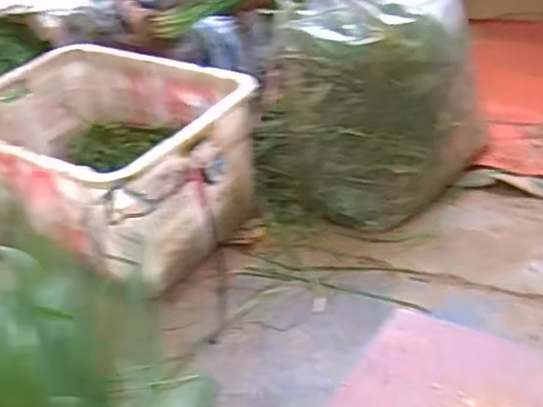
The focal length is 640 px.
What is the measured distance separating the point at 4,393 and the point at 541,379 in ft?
2.15

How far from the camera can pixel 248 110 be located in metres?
1.48

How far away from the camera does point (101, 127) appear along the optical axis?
5.969 feet

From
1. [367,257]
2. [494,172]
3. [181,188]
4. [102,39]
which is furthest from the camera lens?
[102,39]

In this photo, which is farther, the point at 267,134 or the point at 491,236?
the point at 267,134

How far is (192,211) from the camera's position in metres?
1.37

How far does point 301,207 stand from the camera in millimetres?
1600

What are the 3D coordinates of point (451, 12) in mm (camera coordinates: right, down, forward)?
(412, -438, 1491)

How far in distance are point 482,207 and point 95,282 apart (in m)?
0.93

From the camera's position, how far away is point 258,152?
189.7 centimetres

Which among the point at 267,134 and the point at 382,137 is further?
the point at 267,134

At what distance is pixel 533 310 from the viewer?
1.28 meters

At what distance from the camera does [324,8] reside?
1412 mm

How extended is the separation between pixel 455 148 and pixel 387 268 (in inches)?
13.16

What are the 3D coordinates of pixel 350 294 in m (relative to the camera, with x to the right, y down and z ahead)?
(0.169, 0.195, 1.387)

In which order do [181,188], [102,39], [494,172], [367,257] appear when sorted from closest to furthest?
[181,188]
[367,257]
[494,172]
[102,39]

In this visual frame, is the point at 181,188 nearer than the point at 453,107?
Yes

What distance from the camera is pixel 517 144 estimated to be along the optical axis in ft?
5.96

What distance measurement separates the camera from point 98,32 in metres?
1.86

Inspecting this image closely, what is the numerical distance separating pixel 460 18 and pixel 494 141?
1.587 feet

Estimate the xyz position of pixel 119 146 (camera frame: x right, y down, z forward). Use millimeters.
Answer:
(-406, -153, 1700)

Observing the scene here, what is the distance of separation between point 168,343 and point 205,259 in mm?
205

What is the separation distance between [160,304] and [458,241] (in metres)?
0.67
